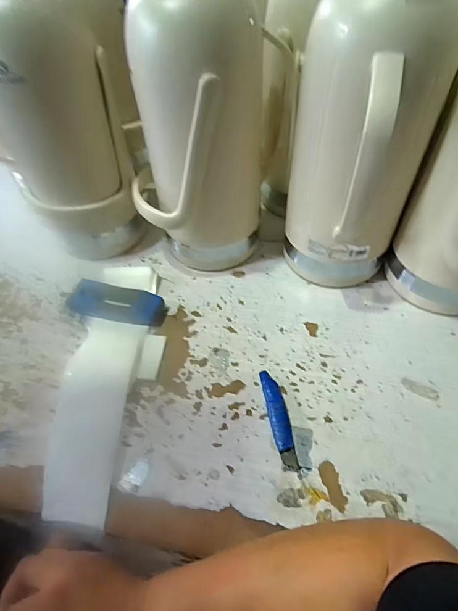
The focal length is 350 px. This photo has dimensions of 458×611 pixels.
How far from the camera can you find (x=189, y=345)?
1.600 feet

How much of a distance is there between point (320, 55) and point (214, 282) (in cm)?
31.8

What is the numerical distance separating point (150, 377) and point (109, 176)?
11.59 inches

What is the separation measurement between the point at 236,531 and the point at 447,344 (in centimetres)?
35.1

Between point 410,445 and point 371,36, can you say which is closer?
point 371,36

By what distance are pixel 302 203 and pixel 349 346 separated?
0.667ft

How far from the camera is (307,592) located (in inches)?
10.71

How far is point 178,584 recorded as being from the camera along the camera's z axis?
293 millimetres

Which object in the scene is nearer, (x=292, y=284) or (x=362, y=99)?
(x=362, y=99)

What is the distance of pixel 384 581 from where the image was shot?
264 mm

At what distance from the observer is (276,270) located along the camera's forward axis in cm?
56.5

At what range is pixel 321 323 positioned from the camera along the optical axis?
50.0cm

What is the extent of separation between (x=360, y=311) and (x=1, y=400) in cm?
49.5

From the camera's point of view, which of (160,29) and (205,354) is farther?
(205,354)

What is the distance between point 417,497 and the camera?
1.177 ft

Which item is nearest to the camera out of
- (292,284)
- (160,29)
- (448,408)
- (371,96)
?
(371,96)

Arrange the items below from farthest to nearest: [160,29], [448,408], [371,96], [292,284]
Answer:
[292,284] > [448,408] > [160,29] > [371,96]

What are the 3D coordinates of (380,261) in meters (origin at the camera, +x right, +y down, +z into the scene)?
(0.230, -0.067, 0.537)

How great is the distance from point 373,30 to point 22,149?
440mm

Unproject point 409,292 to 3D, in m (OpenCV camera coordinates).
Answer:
(0.261, -0.019, 0.510)

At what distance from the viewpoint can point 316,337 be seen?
1.596 feet

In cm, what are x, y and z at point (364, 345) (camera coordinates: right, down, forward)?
(18.2, 5.4, 47.5)

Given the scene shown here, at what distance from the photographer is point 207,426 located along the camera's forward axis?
0.416m
